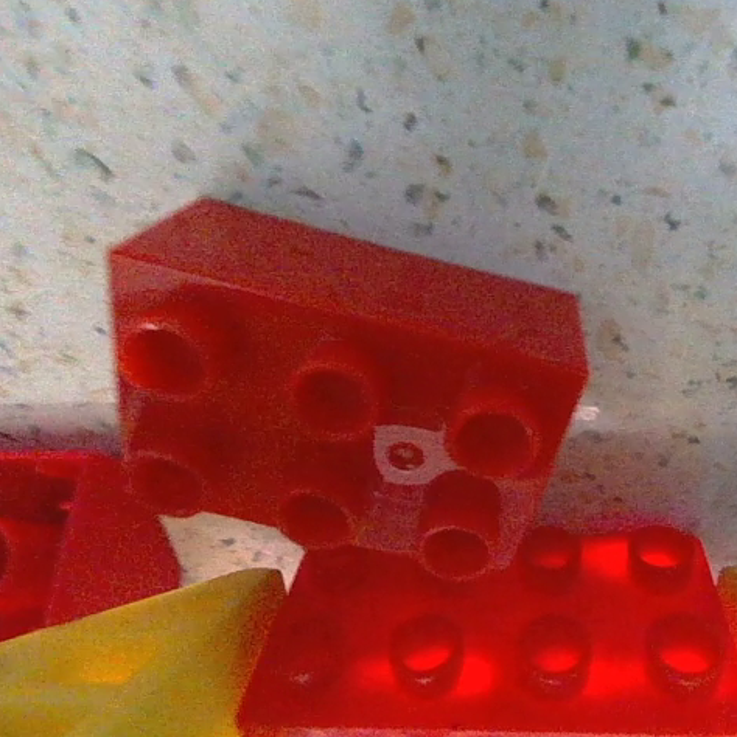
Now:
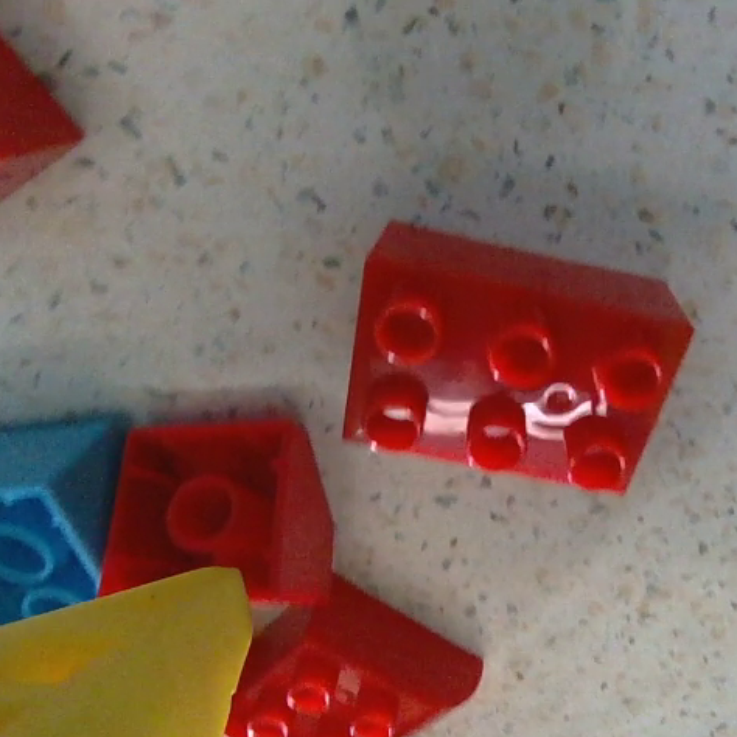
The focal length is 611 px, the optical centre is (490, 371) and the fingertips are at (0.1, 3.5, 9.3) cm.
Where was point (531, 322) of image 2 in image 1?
[339, 353]
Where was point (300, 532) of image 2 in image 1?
[107, 583]
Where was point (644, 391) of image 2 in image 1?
[514, 451]
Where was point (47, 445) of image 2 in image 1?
out of view
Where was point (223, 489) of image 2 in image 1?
out of view
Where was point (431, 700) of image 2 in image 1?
out of view
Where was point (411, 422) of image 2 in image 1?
[191, 474]
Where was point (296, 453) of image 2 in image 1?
[98, 490]
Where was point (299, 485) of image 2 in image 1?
[104, 529]
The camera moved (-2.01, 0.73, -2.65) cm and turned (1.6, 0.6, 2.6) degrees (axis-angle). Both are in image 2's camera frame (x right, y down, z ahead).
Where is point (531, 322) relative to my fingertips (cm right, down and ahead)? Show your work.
Match in image 1: (339, 353)
Lens distortion: small
With the camera's turn undone = (339, 353) rotated by (-1.6, -0.6, -2.6) degrees = (332, 377)
Parallax in x = 332 - 531 = -199 px
Pixels from centre = 332 - 490 = -158 px
Depth = (focal length * move right - pixels from centre * move ahead) / parallax = (611 * (-2.01) - (-158) * (-2.65)) / (-199) = (-1228.11 - 418.7) / (-199) = -1646.81 / (-199) = 8.3 cm
Right of the camera = (x - centre x) * depth / focal length = (531 - 490) * 8.3 / 611 = 0.6 cm
Down from the camera = (y - centre y) * depth / focal length = (322 - 371) * 8.3 / 611 = -0.7 cm
Offset = (right, down, depth) - fingertips = (0.6, -0.7, 8.3) - (0.1, 3.5, 9.3) = (0.5, -4.2, -1.0) cm
Is that point where the fingertips would close? no
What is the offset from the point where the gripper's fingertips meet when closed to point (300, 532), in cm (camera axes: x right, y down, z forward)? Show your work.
Match in image 1: (107, 583)
Lens distortion: small
With the camera's turn undone = (107, 583) rotated by (-1.6, -0.6, -2.6) degrees = (104, 621)
Parallax in x = 104 - 300 = -196 px
Pixels from centre = 104 - 490 = -386 px
Depth = (focal length * move right - pixels from centre * move ahead) / parallax = (611 * (-2.01) - (-386) * (-2.65)) / (-196) = (-1228.11 - 1022.9) / (-196) = -2251.01 / (-196) = 11.5 cm
Right of the camera = (x - centre x) * depth / focal length = (300 - 490) * 11.5 / 611 = -3.6 cm
Down from the camera = (y - centre y) * depth / focal length = (532 - 371) * 11.5 / 611 = 3.0 cm
Offset = (right, down, depth) - fingertips = (-3.6, 3.0, 11.5) - (0.1, 3.5, 9.3) = (-3.7, -0.5, 2.2) cm
Is that point where the fingertips would close? no
